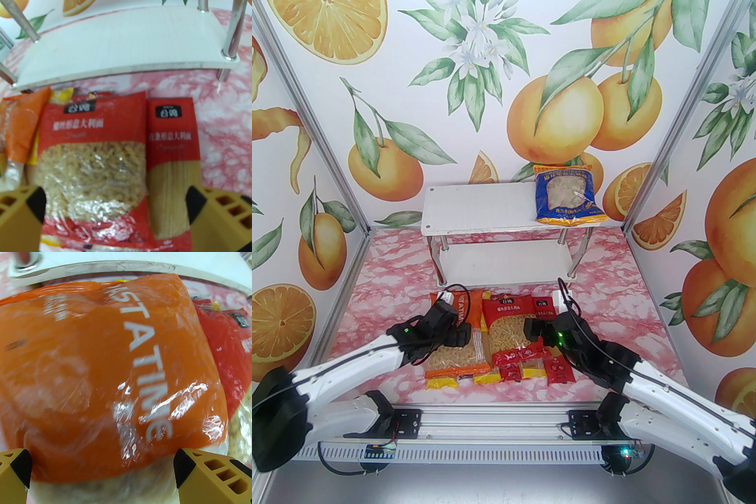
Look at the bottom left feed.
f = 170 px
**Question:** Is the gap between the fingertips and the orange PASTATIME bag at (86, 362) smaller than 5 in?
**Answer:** yep

